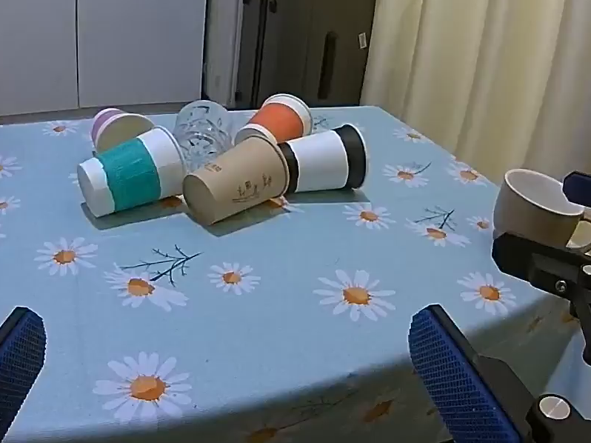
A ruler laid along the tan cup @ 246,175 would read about 10.2 cm.
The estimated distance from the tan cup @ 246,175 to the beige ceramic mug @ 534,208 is 28.7 cm.
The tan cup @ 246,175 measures 5.6 cm across.
